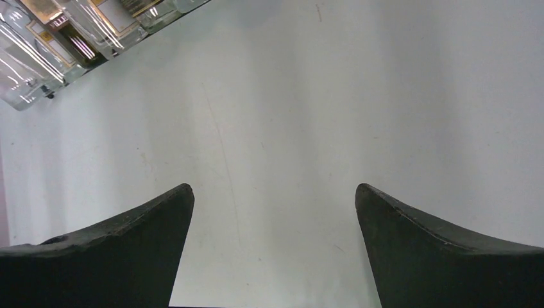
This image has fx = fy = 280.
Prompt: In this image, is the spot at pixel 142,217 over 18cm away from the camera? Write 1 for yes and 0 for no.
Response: 0

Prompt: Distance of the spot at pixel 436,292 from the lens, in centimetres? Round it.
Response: Roughly 7cm

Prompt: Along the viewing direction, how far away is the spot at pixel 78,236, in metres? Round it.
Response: Roughly 0.08m

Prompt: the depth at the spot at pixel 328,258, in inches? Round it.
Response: Roughly 14in

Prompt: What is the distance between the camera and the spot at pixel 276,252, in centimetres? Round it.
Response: Roughly 39cm

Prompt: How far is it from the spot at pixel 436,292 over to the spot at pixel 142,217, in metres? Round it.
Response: Roughly 0.09m

